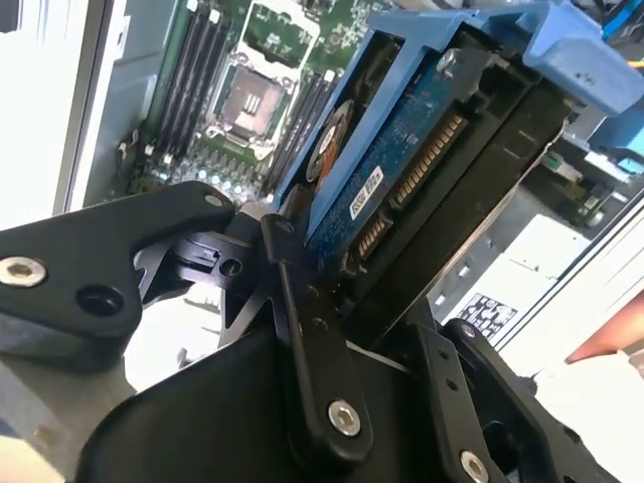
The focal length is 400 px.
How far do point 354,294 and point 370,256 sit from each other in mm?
11

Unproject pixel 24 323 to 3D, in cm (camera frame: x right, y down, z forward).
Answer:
(-4.4, 1.2, 5.8)

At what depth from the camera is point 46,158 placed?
0.992ft

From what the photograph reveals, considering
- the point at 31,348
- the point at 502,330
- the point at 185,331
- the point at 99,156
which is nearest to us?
the point at 31,348

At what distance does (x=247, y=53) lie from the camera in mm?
386

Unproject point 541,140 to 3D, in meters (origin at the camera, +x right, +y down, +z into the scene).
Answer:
(0.046, -0.020, 0.081)

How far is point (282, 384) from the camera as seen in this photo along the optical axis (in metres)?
0.07

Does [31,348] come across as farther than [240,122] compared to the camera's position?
No

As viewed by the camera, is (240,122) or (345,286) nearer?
(345,286)

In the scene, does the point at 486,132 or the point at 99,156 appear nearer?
the point at 486,132

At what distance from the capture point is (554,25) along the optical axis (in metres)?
0.07

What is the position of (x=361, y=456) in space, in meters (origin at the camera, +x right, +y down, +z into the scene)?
(0.006, 0.034, 0.062)

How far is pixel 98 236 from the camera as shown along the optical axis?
78 millimetres

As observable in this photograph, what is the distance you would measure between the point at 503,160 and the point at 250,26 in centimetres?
36.5

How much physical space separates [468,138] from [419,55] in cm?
3.3

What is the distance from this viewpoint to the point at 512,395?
97mm

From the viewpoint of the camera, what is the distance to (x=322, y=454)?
60 millimetres

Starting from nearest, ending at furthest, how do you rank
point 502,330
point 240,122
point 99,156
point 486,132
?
1. point 486,132
2. point 99,156
3. point 502,330
4. point 240,122

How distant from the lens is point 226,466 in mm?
58

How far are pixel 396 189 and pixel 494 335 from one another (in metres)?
0.34

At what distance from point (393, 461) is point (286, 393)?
23mm

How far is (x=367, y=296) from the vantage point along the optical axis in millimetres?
103

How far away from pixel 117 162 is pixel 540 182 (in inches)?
16.49
